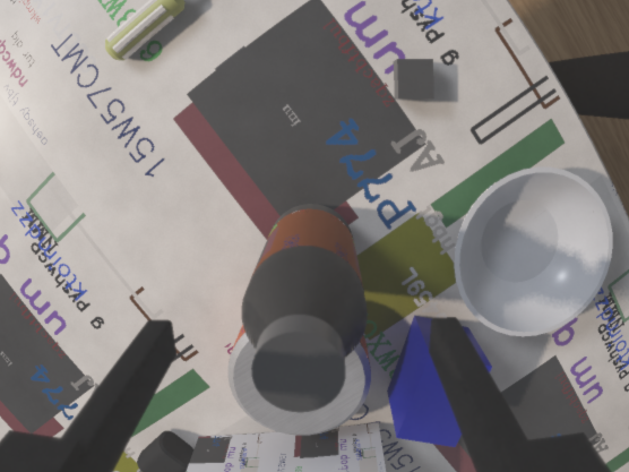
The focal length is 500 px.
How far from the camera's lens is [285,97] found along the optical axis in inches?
10.74

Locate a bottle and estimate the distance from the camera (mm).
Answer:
(304, 309), 167 mm

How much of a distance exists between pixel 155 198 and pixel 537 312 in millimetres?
244

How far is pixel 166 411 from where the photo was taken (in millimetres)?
328

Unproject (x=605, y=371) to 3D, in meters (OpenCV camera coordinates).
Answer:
(0.216, 0.100, 0.315)

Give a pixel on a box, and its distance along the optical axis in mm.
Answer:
(290, 471), 287 mm

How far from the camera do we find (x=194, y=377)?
0.320 meters

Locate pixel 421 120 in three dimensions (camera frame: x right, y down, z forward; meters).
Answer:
(0.061, -0.066, 0.274)

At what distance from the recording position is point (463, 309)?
0.995 ft

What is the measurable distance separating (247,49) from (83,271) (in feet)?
0.575

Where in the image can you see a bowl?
(533, 251)

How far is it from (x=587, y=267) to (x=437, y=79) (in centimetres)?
14.6

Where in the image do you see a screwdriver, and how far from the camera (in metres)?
[147, 22], 0.246 metres

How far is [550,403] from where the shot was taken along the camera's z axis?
0.322 m

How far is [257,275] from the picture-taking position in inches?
7.52

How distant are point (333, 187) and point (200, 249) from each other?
8.8 cm

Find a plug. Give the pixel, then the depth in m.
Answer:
(164,458), 0.311 m

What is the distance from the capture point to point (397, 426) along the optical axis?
0.274m

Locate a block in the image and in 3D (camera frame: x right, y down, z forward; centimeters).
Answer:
(423,391), at (6.0, 8.6, 26.0)

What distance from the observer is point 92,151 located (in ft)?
0.926
